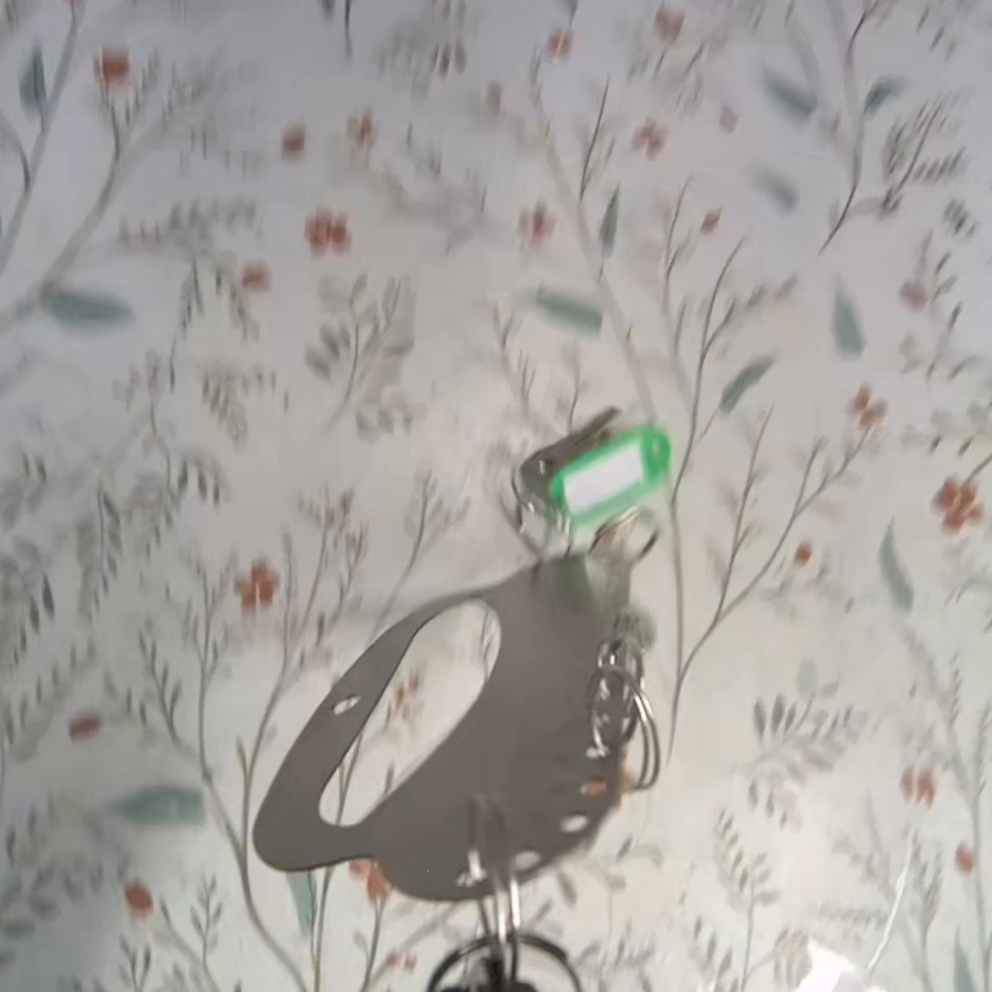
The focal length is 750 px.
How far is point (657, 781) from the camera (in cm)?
23.9
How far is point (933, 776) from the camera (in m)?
0.25
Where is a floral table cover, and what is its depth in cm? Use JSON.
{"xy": [19, 313], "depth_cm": 25.7}
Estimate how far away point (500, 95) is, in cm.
30.0
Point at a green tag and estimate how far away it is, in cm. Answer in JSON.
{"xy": [617, 475], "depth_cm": 25.0}
